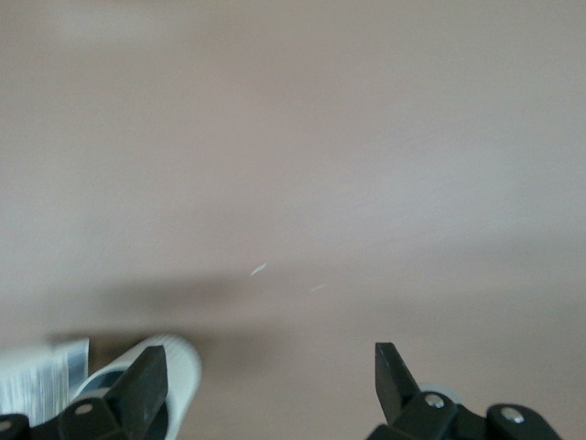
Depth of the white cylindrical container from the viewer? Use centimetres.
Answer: about 32.8 centimetres
